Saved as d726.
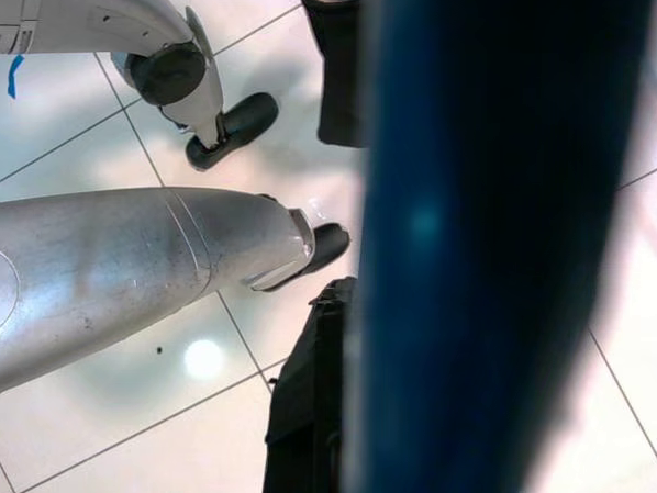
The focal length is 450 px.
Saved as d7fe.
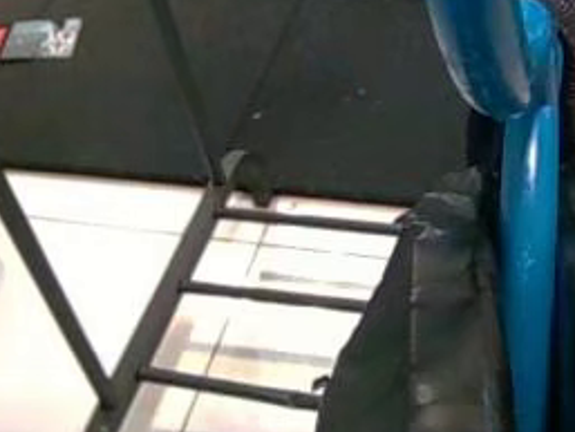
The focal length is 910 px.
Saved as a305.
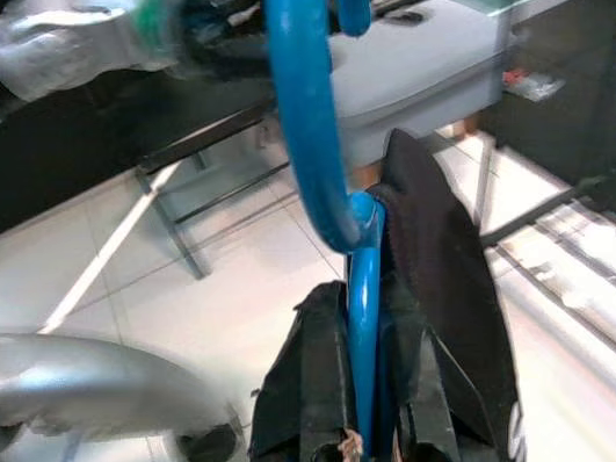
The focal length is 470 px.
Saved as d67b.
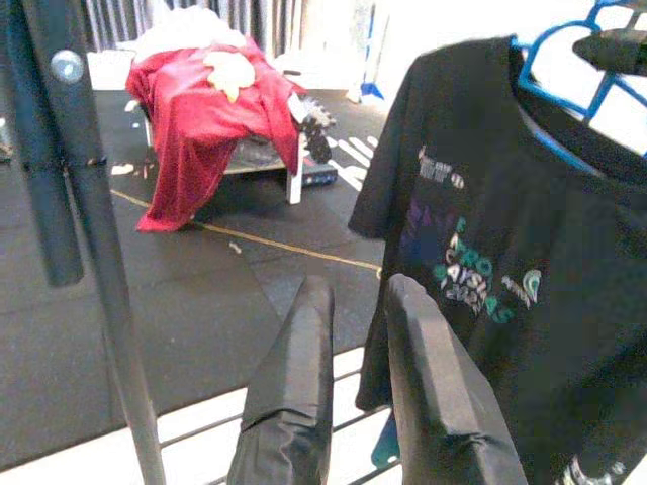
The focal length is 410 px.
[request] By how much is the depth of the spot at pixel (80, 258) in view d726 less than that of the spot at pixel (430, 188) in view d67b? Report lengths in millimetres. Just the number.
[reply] 286
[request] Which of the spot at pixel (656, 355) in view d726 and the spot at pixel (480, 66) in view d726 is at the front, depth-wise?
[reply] spot at pixel (480, 66) in view d726
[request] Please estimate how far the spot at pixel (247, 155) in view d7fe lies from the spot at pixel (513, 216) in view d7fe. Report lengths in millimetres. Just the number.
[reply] 1016
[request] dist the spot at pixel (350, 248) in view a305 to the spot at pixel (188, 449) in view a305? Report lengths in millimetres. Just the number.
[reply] 558
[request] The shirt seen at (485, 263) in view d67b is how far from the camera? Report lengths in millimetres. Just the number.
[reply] 444
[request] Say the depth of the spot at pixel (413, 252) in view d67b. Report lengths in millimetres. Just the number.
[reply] 535
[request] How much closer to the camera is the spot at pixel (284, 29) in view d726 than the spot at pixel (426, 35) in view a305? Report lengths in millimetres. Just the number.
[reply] 266
